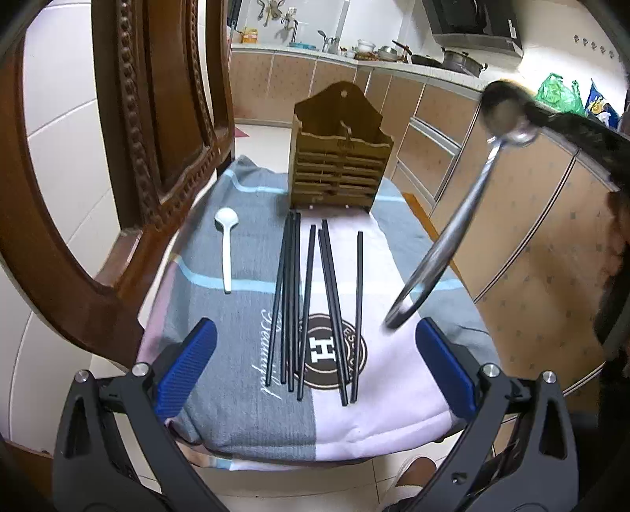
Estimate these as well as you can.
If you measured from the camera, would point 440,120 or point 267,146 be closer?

Point 440,120

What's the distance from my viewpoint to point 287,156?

About 5.2 feet

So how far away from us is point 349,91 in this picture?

About 1.0 feet

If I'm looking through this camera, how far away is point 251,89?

About 5.8 feet

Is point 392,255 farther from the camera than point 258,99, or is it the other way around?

Point 258,99

